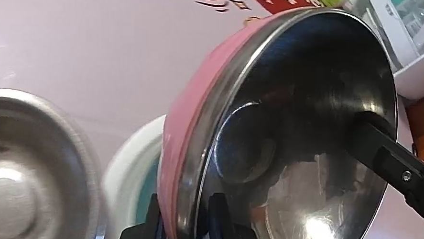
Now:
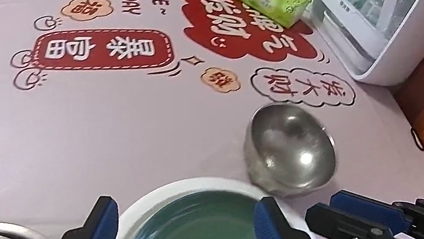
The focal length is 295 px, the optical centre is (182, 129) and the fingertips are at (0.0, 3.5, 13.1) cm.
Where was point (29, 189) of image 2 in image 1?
[54, 75]
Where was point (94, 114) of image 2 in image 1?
[138, 22]
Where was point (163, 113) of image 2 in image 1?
[204, 42]
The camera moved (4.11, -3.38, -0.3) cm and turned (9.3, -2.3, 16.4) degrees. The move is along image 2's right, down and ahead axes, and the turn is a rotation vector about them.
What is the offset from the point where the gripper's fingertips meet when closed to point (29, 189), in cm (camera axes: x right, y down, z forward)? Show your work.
Same point in image 1: (54, 75)
Lens distortion: too large to triangulate
Depth by eye ≈ 26.5 cm
Right of the camera ≈ -15.5 cm
Down from the camera ≈ 6.1 cm
Offset = (right, down, depth) − fingertips = (-15.5, 6.1, 26.5) − (0.0, 3.5, 13.1) = (-15.5, 2.6, 13.4) cm
Between the fingers? no
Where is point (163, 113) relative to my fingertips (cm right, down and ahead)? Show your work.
Same point in image 1: (204, 42)
Lens distortion: small
Without the rotation = (204, 42) rotated by (-9.3, 2.3, -16.4) degrees = (197, 87)
Shift in x = 197 − 163 = 34 px
Pixels from centre = 197 − 182 = 15 px
Depth = (focal length × move right − pixels from centre × move ahead) / shift = (295 × 4.11 − 15 × (-0.3)) / 34 = (1212.45 − (-4.5)) / 34 = 1216.95 / 34 = 35.8 cm
Right of the camera = (x − centre x) × depth / focal length = (163 − 182) × 35.8 / 295 = -2.3 cm
Down from the camera = (y − centre y) × depth / focal length = (113 − 129) × 35.8 / 295 = -1.9 cm
Offset = (right, down, depth) − fingertips = (-2.3, -1.9, 35.8) − (0.0, 3.5, 13.1) = (-2.3, -5.4, 22.7) cm
Between the fingers? no
